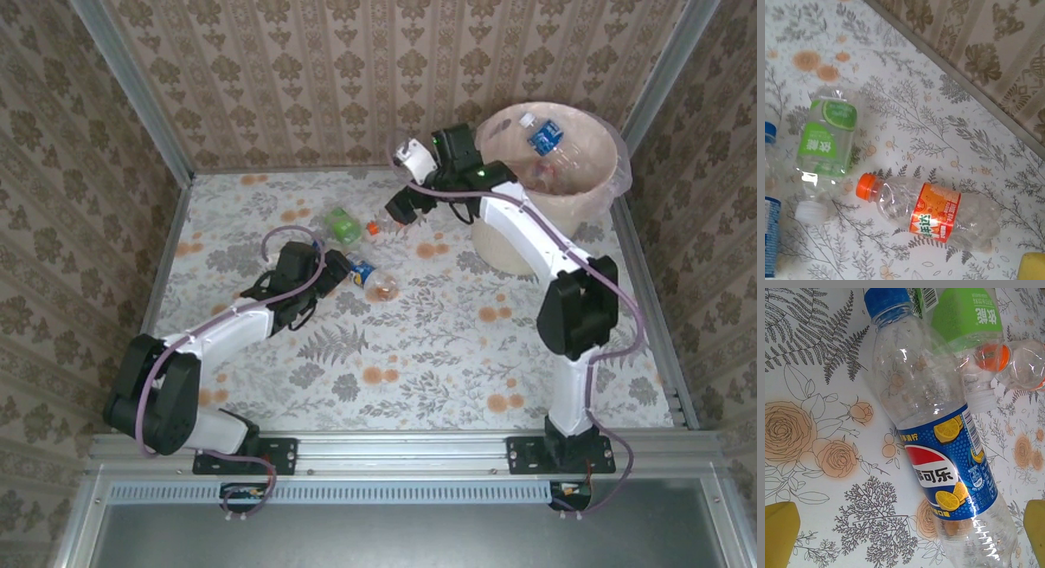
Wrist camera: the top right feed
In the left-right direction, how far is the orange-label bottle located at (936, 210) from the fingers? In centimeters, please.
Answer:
Right by 5.4 centimeters
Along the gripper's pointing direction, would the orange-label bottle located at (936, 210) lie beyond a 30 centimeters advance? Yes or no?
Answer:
No
